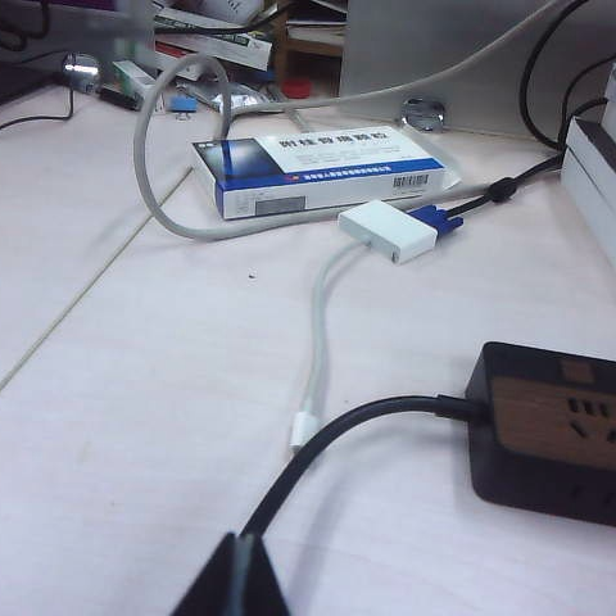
1. Do we move right or left to line up with the white adapter at (x=375, y=223)?
right
2. Please report the distance between the lens and the white adapter at (x=375, y=223). Answer in centimeters.
40.7cm
